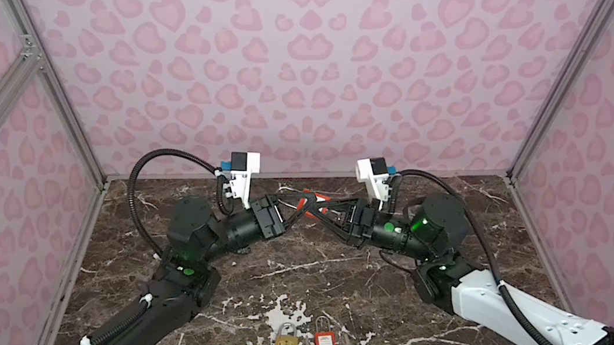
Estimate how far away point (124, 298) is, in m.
0.990
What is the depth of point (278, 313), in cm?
96.7
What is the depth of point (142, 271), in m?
1.038
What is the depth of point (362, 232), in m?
0.652
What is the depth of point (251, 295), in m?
0.991
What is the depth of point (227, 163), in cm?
68.4
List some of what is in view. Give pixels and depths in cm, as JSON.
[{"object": "brass padlock silver shackle", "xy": [286, 344], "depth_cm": 90.2}]
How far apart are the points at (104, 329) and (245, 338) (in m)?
0.462
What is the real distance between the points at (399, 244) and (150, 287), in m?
0.368
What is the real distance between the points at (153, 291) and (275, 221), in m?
0.197
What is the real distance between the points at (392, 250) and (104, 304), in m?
0.666
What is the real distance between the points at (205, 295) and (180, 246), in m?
0.087
